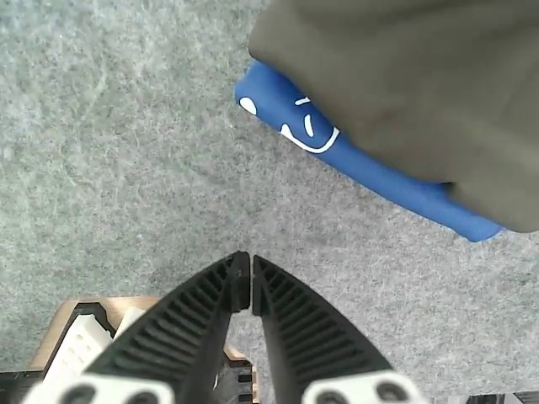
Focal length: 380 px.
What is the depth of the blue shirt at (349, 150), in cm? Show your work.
Real size ≈ 14.4 cm
Opposite edges: (241, 78), (484, 239)
Size in the image = √((484 - 241)² + (239 - 78)²) = 291 px
Distance = focal length · real size / size in the image = 380 · 14.4 / 291 = 18.8 cm
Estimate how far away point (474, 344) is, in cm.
28.6
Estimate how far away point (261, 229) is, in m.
0.243
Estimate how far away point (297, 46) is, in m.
0.155
